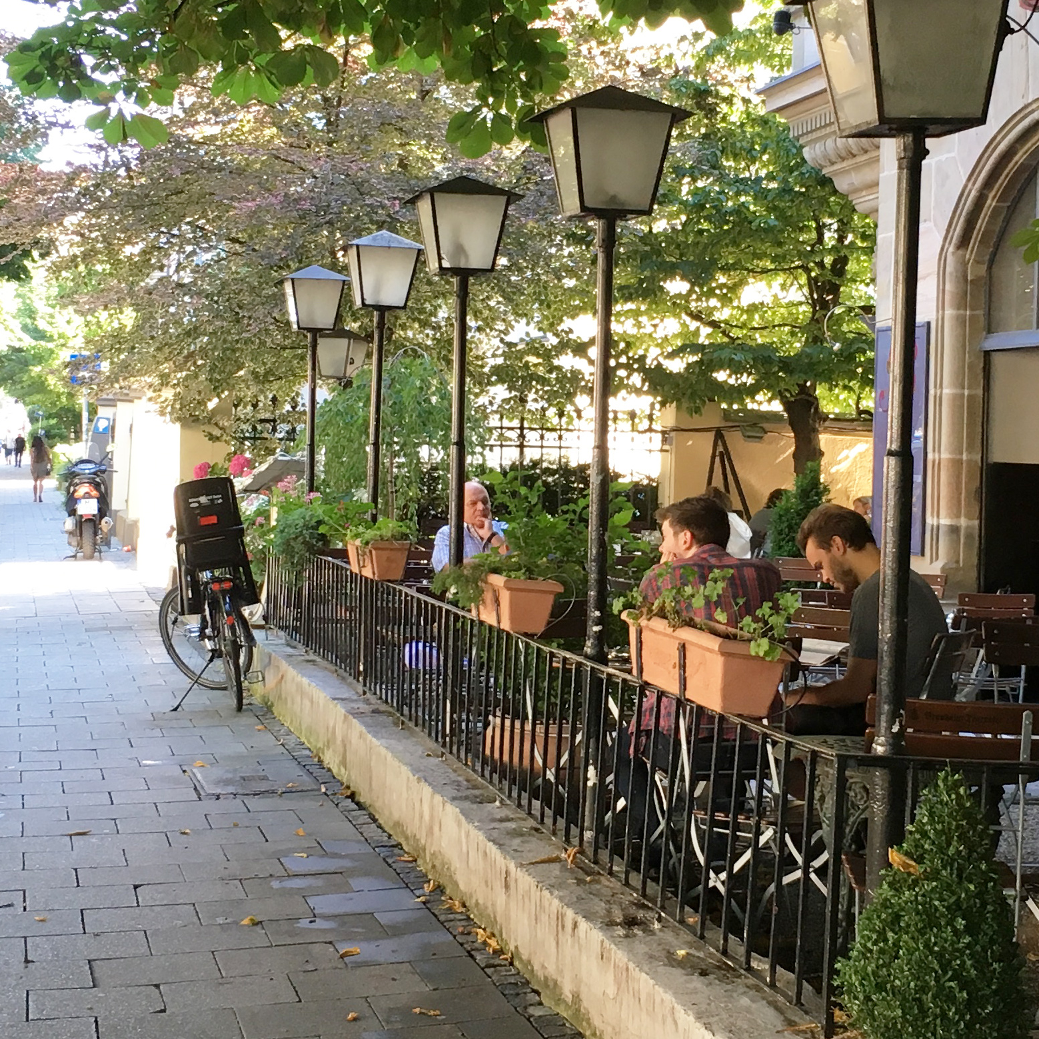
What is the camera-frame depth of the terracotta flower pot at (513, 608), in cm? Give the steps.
Edge pixels: (482, 592), (551, 612)
Physical span across the line of sight ≈ 27.8 cm
Span in the image = √((551 − 482)² + (612 − 592)²) = 72 px
Focal length ≈ 1960 px
Distance = focal length × physical span ÷ span in the image = 1960 × 27.8 ÷ 72 = 756.8 cm
